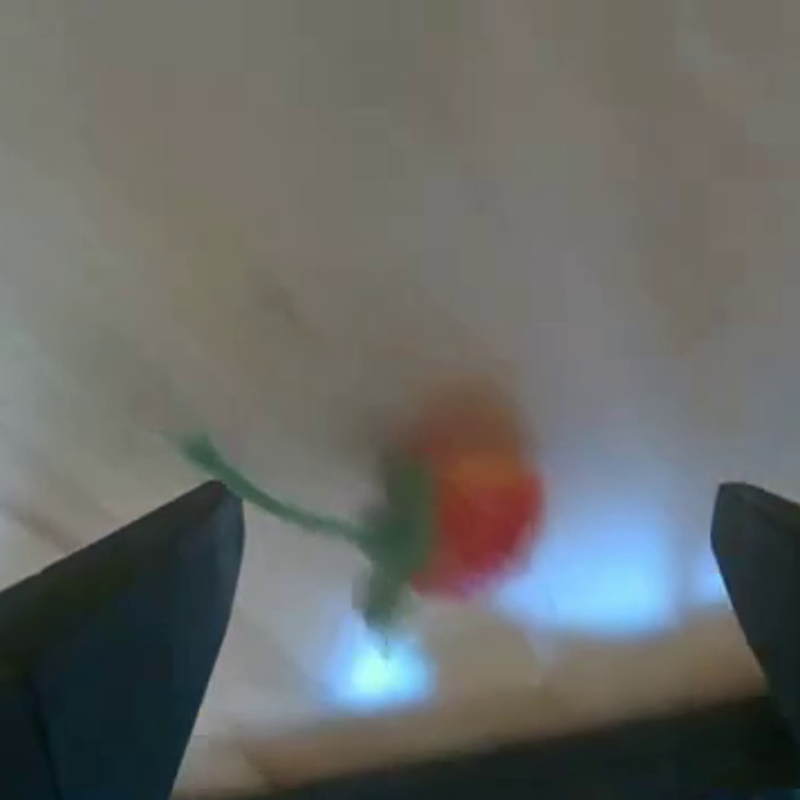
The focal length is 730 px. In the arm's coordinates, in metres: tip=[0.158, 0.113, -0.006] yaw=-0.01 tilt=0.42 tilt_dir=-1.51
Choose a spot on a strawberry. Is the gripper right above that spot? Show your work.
Strawberry: at (469, 516)
Going straight down, the gripper lands at: (490, 510)
Offset right in the picture: about -0.004 m
Offset up in the picture: about -0.002 m
Picture right, in the arm's axes = (cos(yaw), sin(yaw)) = (cos(-0.01), sin(-0.01)) = (1.000, -0.010)
Picture up, in the arm's axes = (-sin(yaw), cos(yaw)) = (0.010, 1.000)
Move = offset right * picture right + offset up * picture up = -0.004 * (1.000, -0.010) + (-0.002) * (0.010, 1.000) = (-0.004, -0.002) m
New position = tip + move = (0.158, 0.113) + (-0.004, -0.002) = (0.154, 0.111) m
Distance to move = sqrt((-0.004)^2 + (-0.002)^2) = 0.004 m
Lined up (within 0.02 m)? 0.004 < 0.02, so yes
